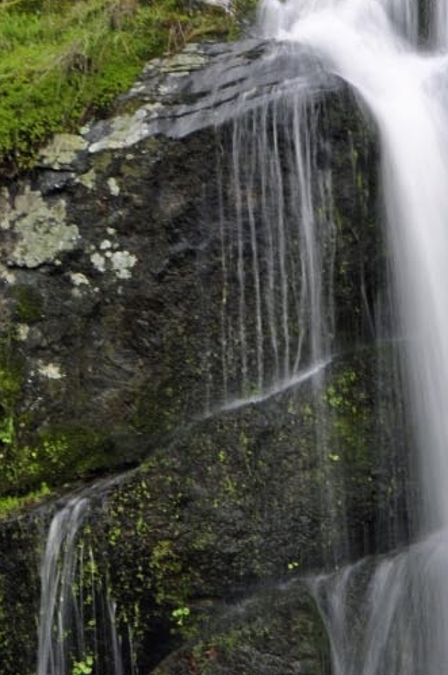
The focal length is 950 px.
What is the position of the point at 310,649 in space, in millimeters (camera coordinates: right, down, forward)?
(419, 1506, 4564)

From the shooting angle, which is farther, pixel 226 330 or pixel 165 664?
pixel 226 330

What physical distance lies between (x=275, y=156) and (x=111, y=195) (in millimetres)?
1028

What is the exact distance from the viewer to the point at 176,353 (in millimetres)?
5678

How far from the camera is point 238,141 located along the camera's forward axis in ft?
19.2

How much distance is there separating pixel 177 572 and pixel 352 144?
2.82m

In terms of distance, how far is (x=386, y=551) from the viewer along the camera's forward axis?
4.98 metres

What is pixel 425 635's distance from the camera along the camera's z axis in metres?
4.48

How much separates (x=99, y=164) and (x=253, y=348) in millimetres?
1516

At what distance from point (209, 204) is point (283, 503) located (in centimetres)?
191

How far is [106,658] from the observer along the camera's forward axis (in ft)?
15.9

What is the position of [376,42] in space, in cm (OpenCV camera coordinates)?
(123, -237, 756)

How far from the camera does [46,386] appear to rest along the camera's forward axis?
5684 mm

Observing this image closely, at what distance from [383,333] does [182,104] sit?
6.49 feet

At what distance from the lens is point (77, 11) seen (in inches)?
285

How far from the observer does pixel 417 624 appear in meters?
4.51

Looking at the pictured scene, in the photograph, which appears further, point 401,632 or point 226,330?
point 226,330

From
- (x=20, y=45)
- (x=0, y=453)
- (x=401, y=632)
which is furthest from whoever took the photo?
(x=20, y=45)

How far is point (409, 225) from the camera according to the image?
5.78m

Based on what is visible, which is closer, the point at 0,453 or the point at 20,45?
the point at 0,453

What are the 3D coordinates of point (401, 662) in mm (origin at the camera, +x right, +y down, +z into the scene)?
(845, 1548, 4476)

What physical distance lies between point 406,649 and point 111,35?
4.52m

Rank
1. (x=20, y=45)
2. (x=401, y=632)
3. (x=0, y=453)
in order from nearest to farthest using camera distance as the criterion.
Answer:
1. (x=401, y=632)
2. (x=0, y=453)
3. (x=20, y=45)
